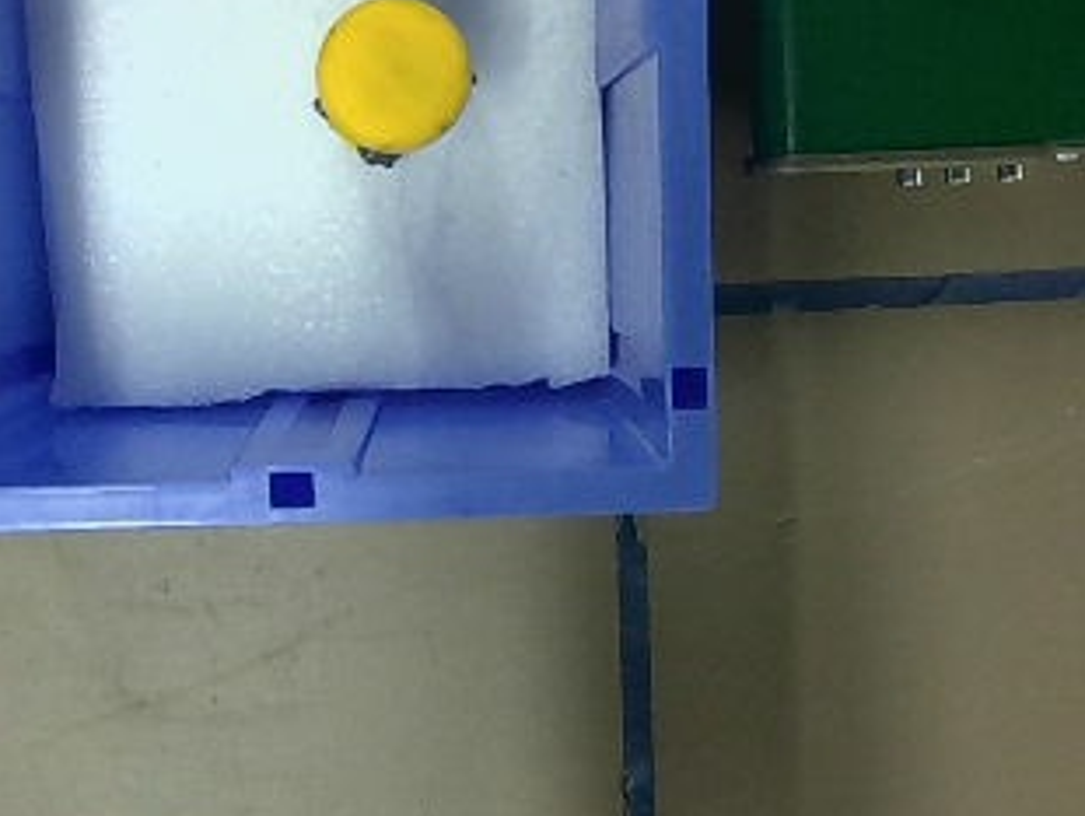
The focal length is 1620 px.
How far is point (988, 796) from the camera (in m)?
0.53
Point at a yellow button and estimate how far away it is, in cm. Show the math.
Pixel: (393, 61)
Edge pixels: (320, 77), (470, 77)
Apparent span = 470 − 320 = 150 px
Actual span ≈ 3.8 cm
Depth = focal length × actual span ÷ apparent span = 1620 × 3.8 ÷ 150 = 41.0 cm
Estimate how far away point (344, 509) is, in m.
0.37
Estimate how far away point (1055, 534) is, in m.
0.53
